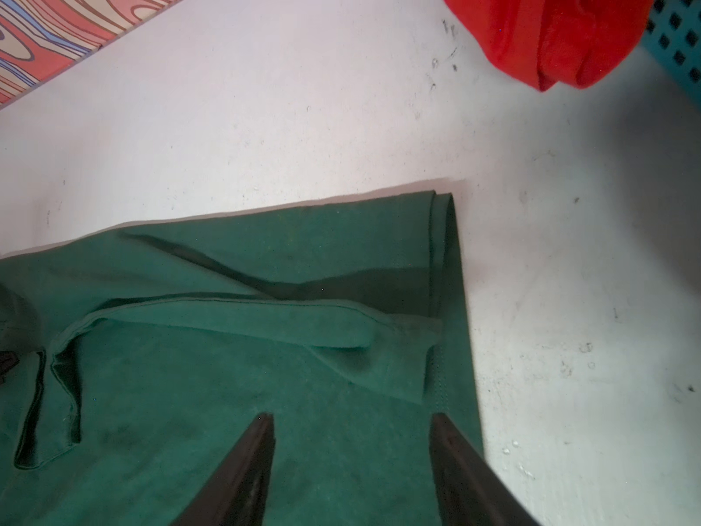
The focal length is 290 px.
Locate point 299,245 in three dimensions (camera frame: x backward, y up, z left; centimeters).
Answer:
(-22.5, 1.3, 4.0)

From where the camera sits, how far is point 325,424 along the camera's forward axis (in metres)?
0.199

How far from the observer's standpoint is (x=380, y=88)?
0.224 m

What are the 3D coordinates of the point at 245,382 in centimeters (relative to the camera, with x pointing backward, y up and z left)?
(-22.7, -8.6, 8.1)

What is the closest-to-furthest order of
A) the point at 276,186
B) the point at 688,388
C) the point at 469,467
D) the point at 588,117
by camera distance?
the point at 469,467 < the point at 688,388 < the point at 588,117 < the point at 276,186

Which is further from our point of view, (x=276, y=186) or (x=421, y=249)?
(x=276, y=186)

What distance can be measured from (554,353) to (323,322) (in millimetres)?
131

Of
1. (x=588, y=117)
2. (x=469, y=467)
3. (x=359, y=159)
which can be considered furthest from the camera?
(x=359, y=159)

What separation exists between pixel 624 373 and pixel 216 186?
313 millimetres

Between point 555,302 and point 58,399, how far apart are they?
0.437 m

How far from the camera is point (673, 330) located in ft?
0.473

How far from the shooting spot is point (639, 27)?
0.107m

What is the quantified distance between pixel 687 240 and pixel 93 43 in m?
0.664

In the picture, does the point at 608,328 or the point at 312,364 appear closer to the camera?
the point at 608,328

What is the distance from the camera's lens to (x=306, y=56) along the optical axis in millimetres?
256

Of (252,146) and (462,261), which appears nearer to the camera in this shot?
(462,261)

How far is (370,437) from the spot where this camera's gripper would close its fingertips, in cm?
10.8

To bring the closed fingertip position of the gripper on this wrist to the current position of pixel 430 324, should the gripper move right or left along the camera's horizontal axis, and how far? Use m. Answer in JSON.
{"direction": "right", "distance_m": 0.045}

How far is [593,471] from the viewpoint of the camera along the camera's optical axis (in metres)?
0.148

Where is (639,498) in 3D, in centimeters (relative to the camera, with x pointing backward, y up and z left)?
(-14.1, -10.4, -13.7)

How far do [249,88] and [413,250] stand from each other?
0.216 meters

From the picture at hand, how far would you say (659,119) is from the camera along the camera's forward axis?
15.7 centimetres

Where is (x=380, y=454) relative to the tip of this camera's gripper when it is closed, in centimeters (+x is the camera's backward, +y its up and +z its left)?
(-8.9, -6.1, -2.0)

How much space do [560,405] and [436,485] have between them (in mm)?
109

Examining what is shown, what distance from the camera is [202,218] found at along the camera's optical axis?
27.3 cm

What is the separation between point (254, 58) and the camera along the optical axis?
27.9 centimetres

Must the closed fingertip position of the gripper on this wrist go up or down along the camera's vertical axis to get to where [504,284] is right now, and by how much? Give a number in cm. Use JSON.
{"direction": "up", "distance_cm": 3.8}
